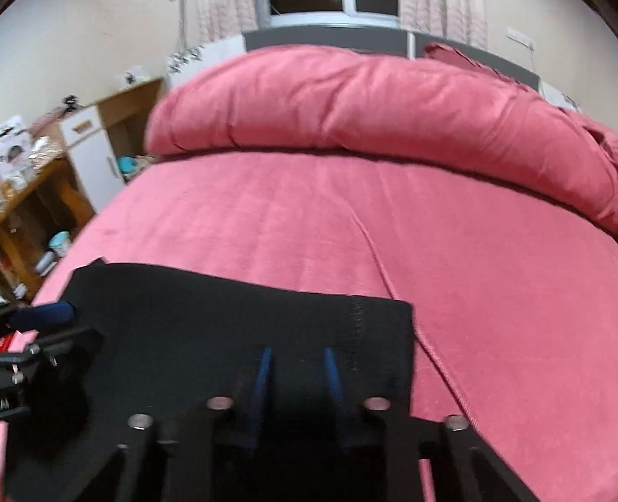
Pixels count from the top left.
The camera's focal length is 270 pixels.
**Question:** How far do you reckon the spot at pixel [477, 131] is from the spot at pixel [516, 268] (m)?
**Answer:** It comes to 0.239 meters.

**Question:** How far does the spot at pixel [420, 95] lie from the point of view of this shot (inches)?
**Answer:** Estimated at 13.7 inches.

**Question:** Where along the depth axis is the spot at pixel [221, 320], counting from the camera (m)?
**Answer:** Close to 0.121 meters.

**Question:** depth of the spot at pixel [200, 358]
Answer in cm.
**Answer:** It's roughly 10.9 centimeters from the lens.

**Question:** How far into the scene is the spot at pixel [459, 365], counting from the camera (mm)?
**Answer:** 163 millimeters, roughly.

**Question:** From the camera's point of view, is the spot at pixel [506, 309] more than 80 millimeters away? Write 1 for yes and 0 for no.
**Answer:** 1

